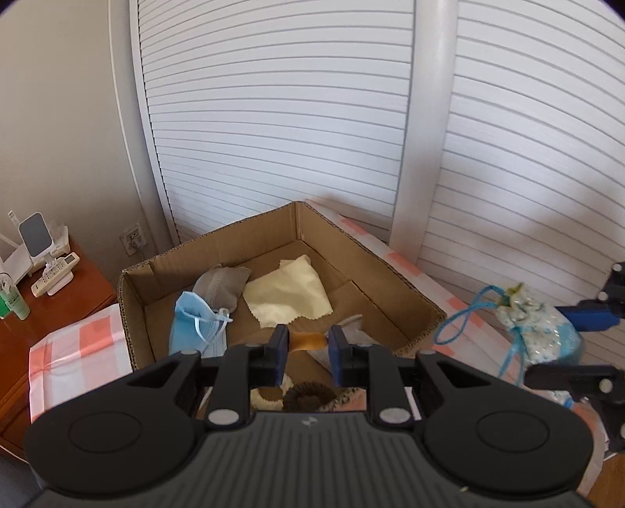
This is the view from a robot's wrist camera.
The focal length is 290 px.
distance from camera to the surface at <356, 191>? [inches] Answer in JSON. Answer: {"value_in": 19}
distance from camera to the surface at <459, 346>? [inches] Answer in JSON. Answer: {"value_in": 11}
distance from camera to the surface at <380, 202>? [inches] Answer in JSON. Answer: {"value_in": 18}
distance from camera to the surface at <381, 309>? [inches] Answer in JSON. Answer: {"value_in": 12}
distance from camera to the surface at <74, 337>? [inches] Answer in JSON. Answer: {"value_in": 12}
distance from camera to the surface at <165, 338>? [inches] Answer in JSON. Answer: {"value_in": 12}
